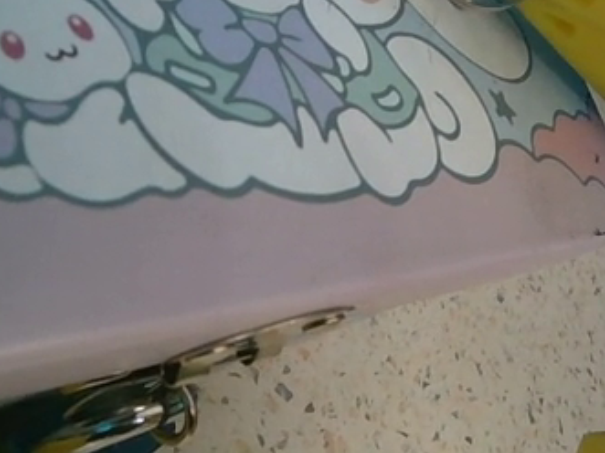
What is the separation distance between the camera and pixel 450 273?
7.8 cm

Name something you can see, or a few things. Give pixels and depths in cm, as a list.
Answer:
- padlock (101, 428): 8.7 cm

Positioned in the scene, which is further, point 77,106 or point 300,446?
point 300,446

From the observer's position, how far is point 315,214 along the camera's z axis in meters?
0.062

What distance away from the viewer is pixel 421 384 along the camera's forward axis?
7.35 inches

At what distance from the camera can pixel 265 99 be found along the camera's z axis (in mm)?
63

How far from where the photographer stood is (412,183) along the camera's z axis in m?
0.076

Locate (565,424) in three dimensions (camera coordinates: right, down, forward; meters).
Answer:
(0.082, 0.062, 0.229)

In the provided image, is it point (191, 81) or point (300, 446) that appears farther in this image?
point (300, 446)

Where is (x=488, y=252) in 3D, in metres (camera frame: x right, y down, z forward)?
(0.021, 0.003, 0.083)

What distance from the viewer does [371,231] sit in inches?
2.64

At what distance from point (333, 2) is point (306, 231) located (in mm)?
30

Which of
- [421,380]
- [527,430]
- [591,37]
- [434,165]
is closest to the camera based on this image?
[434,165]

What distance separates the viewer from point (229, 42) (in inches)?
2.45

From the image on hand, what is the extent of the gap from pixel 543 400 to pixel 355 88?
0.179 m

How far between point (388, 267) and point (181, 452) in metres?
0.080

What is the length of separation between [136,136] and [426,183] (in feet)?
0.123

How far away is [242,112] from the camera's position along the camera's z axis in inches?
2.35
